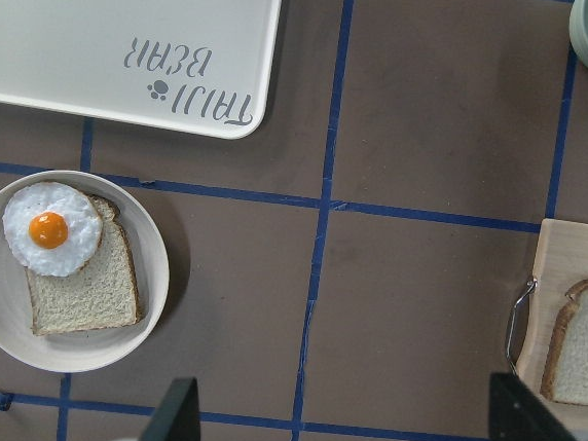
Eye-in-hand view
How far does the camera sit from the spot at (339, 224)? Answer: Maybe 49.0 centimetres.
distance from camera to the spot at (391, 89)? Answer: It's 47.7 centimetres away.
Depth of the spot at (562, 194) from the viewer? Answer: Maybe 48.9 centimetres.
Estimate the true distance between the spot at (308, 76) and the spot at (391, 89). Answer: It's about 8.4 centimetres.
